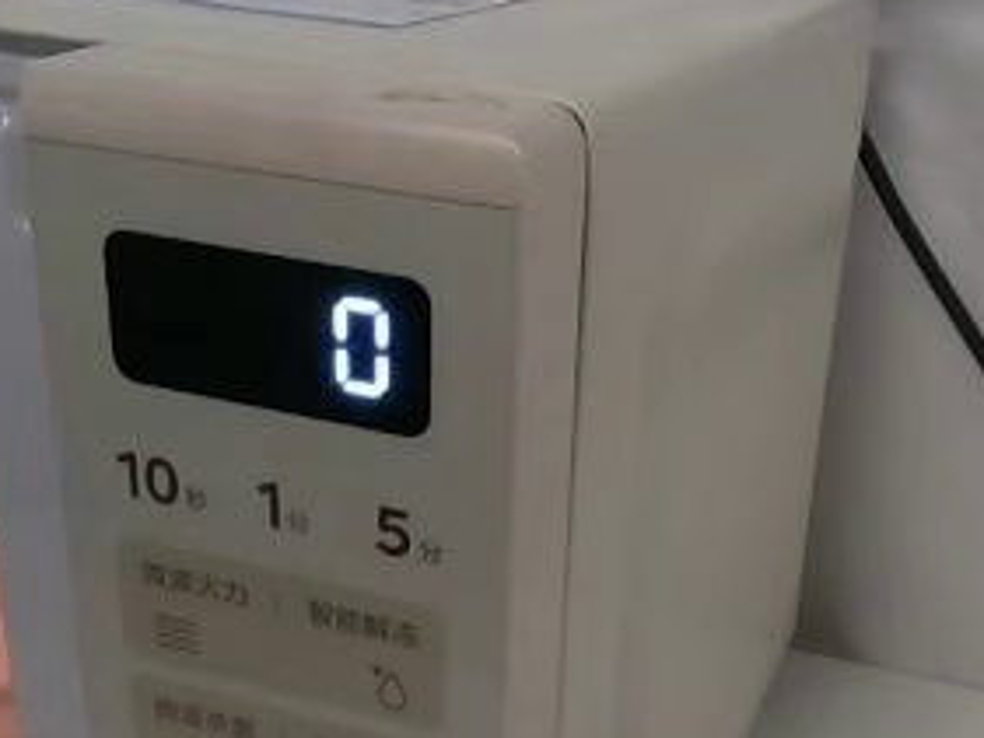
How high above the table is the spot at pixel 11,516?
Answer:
17.7 cm
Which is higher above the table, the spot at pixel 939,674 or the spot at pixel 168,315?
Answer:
the spot at pixel 168,315
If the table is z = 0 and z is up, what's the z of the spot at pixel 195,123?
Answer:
24.6 cm
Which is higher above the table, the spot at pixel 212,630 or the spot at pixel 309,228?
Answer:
the spot at pixel 309,228
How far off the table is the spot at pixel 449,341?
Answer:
22.1 cm
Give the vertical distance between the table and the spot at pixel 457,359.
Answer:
21.9 cm
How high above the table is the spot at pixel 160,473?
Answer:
19.1 cm
